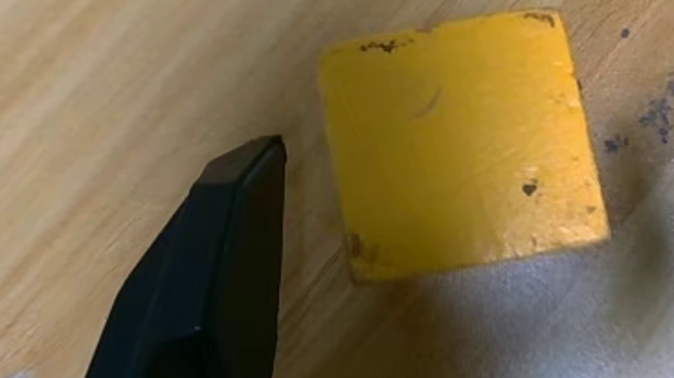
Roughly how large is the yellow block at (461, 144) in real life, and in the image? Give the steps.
True span ≈ 3.8 cm
Edge pixels: (335, 169), (585, 120)
Span in the image = sqrt((585 - 335)^2 + (169 - 120)^2) = 255 px
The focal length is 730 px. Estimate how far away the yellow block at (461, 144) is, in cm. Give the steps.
Distance from the camera = focal length * true span / span in the image = 730 * 3.8 / 255 = 10.9 cm
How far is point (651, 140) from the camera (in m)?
0.148
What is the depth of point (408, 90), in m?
0.110
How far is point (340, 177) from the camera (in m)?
0.108
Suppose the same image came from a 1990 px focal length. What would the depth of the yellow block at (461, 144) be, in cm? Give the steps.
Distance from the camera = focal length * true span / span in the image = 1990 * 3.8 / 255 = 29.7 cm
